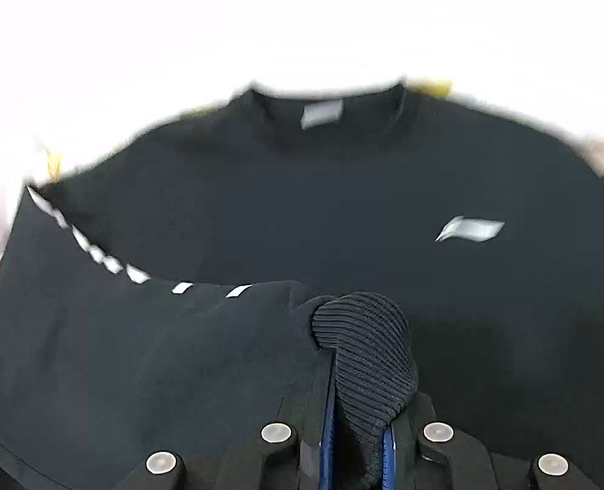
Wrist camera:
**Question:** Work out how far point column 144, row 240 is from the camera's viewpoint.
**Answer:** Looking through the camera, point column 144, row 240 is about 12.1 in away.

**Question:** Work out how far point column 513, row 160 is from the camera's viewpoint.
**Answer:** Looking through the camera, point column 513, row 160 is about 11.7 in away.

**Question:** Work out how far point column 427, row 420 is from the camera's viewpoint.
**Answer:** Looking through the camera, point column 427, row 420 is about 3.3 in away.

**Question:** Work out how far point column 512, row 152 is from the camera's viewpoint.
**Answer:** Looking through the camera, point column 512, row 152 is about 11.9 in away.

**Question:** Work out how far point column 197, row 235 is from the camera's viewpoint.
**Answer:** Looking through the camera, point column 197, row 235 is about 11.9 in away.

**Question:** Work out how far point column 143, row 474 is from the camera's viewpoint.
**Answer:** Looking through the camera, point column 143, row 474 is about 2.5 in away.

